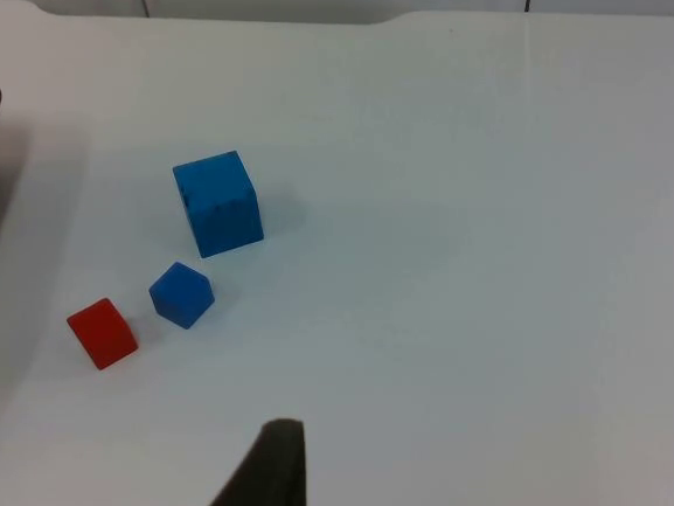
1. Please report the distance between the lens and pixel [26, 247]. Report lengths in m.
About 0.537 meters.
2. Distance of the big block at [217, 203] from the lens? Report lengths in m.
Depth: 0.490 meters.
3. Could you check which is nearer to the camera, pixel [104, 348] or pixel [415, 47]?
The nearer one is pixel [104, 348].
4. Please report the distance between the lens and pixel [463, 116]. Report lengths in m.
Close to 0.622 meters.
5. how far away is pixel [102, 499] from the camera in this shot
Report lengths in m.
The depth is 0.403 meters.
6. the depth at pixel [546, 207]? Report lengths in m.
0.545 meters.
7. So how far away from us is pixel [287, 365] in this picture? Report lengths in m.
I'd say 0.457 meters.
